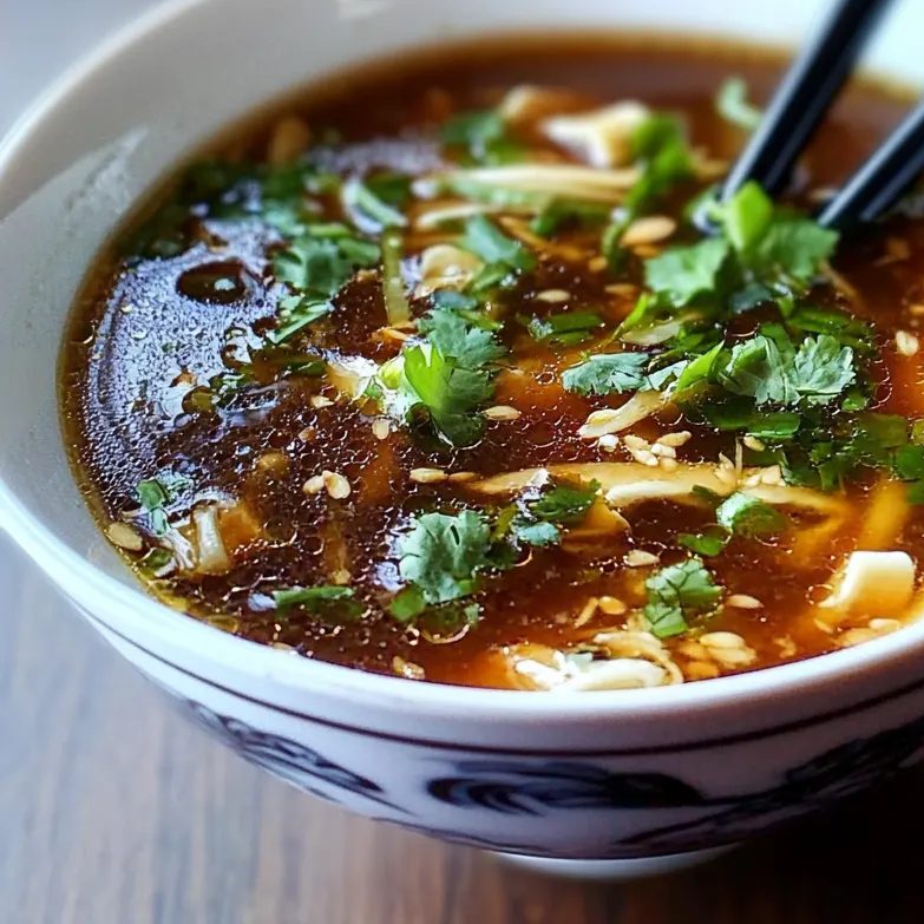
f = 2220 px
Input: Estimate the real-world distance between the brown broth at pixel [562, 587] and the bowl base at pixel [614, 866]. In millimeters, please.
Output: 42 millimeters
Input: Depth estimate for the chopped cilantro at pixel [787, 368], please. In millimeters, please.
Output: 287 millimeters
